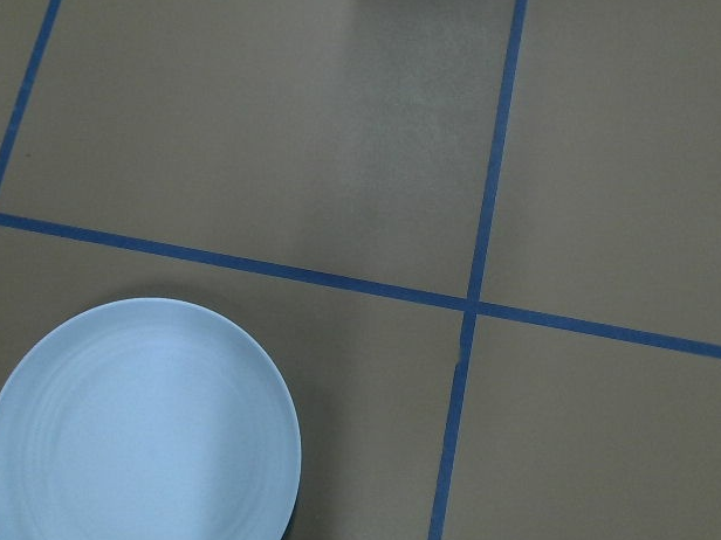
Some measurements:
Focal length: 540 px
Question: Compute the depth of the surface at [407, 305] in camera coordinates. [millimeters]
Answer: 429mm

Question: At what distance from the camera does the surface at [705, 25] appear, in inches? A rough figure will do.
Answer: 19in

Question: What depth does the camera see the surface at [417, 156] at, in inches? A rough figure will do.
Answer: 18in

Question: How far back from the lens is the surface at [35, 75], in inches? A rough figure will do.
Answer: 18in

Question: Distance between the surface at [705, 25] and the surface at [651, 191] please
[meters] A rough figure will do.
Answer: 0.17m

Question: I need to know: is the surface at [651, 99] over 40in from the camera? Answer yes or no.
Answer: no

